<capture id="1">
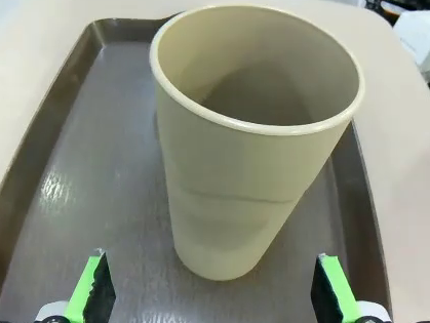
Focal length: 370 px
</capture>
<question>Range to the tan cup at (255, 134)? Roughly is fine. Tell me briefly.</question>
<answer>It's about 12 centimeters away.</answer>
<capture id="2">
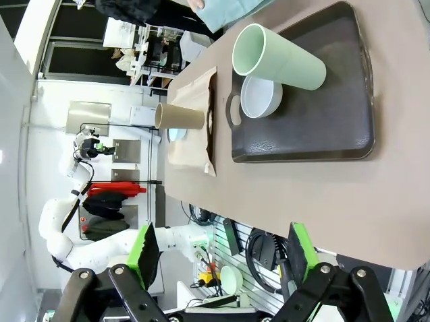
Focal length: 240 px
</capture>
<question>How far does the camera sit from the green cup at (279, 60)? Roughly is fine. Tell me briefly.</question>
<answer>Approximately 34 centimeters.</answer>
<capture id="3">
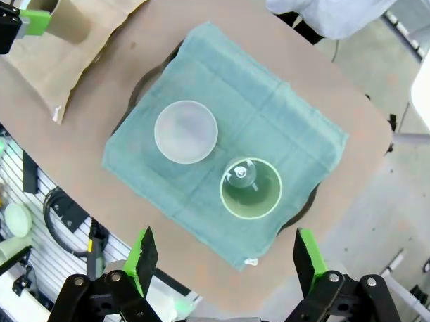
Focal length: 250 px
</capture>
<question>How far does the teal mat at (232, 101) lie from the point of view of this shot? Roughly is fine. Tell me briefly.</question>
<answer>Depth: 49 centimeters.</answer>
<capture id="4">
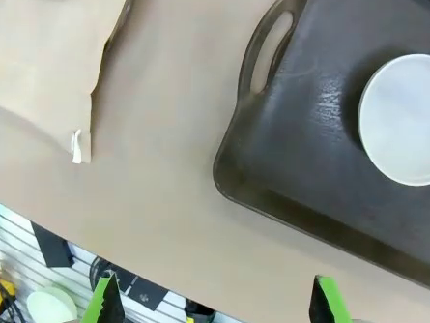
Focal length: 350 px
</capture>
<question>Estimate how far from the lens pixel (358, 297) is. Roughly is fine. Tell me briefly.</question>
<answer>Roughly 38 centimeters.</answer>
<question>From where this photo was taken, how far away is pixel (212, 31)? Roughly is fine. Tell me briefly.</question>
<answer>The camera is 32 centimeters from pixel (212, 31).</answer>
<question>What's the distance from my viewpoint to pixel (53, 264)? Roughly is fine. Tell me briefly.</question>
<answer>Estimated at 60 centimeters.</answer>
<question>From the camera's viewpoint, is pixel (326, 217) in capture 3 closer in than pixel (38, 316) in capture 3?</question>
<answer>yep</answer>
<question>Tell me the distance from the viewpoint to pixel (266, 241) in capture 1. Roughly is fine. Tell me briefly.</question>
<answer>About 21 centimeters from the camera.</answer>
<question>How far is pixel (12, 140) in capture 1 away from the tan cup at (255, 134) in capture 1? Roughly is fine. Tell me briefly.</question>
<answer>29 centimeters</answer>
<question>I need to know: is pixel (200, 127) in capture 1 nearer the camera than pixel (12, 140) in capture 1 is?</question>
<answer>yep</answer>
